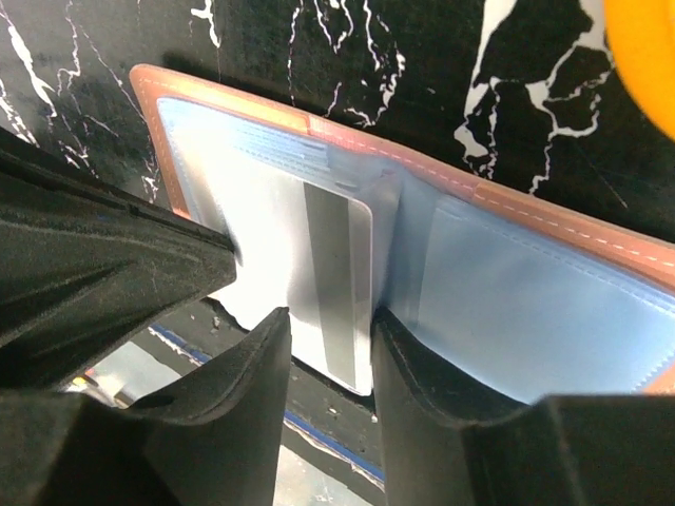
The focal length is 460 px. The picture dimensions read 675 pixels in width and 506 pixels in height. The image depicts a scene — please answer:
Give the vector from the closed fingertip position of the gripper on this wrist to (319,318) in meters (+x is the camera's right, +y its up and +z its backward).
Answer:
(-0.003, -0.001, -0.001)

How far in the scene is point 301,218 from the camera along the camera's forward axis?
4.90 inches

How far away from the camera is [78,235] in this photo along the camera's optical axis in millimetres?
110

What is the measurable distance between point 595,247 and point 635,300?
1.2 cm

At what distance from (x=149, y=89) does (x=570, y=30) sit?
110mm

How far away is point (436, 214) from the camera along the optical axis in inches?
4.09

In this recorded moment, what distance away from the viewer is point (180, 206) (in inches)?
6.71

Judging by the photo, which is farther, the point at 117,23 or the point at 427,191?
the point at 117,23

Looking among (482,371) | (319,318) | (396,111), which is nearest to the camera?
(396,111)

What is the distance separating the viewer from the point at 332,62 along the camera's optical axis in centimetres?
10.0

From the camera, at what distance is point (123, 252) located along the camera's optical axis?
121 millimetres

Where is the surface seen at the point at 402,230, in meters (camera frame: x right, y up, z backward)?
(0.016, 0.006, -0.114)

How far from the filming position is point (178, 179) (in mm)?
160

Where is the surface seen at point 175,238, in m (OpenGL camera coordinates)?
(-0.046, 0.004, -0.130)

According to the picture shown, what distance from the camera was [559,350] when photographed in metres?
0.104

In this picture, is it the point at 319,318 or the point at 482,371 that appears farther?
the point at 319,318

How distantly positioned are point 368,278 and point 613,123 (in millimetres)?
67

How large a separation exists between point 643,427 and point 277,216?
107mm

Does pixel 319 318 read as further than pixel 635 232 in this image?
Yes

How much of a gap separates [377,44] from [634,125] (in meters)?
0.049

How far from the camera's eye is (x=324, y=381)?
224mm

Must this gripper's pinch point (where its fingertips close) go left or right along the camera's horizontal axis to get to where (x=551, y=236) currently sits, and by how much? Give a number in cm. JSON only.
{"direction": "right", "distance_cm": 4.6}

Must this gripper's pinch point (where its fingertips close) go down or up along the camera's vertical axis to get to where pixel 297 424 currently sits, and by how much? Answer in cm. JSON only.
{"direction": "down", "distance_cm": 8.4}

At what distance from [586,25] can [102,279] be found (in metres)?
0.121

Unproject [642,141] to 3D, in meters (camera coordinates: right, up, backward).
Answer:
(0.053, 0.019, -0.078)

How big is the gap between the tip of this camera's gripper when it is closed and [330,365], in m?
0.026

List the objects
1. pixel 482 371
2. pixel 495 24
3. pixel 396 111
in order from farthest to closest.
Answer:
1. pixel 482 371
2. pixel 396 111
3. pixel 495 24
